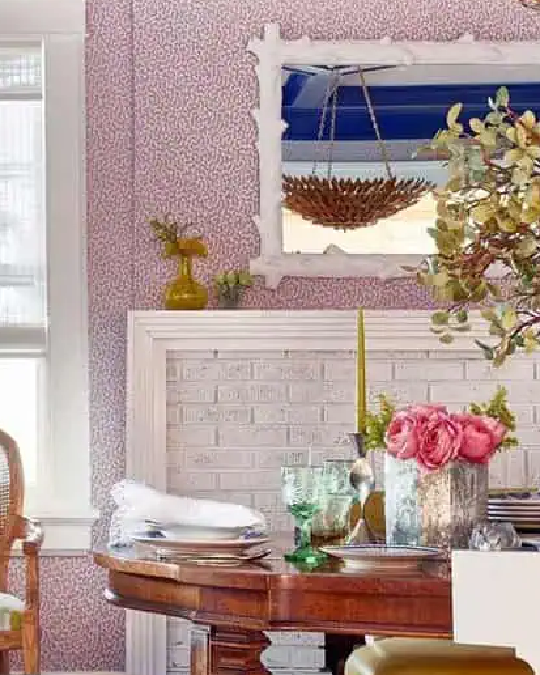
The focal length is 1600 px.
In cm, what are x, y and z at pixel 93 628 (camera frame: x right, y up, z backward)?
(-57, -93, -517)

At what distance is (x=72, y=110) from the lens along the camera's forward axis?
5.14 m

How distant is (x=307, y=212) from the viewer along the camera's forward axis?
16.9 feet

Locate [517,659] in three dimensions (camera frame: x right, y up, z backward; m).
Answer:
(0.52, -0.68, -3.46)

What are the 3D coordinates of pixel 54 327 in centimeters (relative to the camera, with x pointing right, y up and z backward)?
(-69, 3, -512)

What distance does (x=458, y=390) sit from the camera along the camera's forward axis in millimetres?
5060

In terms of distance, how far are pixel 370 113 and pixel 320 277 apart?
553 mm

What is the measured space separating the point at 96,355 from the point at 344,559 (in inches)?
101

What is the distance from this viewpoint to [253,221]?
516 centimetres

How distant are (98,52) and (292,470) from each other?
264cm

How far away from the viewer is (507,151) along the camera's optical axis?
2.88 m

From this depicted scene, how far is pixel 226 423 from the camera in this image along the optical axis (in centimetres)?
500

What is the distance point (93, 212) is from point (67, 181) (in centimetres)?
13

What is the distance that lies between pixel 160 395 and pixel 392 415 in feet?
6.43

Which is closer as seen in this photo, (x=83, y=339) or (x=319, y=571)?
(x=319, y=571)

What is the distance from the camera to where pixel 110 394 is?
16.9 feet

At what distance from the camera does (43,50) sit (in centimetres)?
515

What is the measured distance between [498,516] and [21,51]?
2716 mm

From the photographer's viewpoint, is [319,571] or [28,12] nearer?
[319,571]

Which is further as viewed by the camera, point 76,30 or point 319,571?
point 76,30

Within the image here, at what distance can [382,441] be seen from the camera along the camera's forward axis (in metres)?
2.95
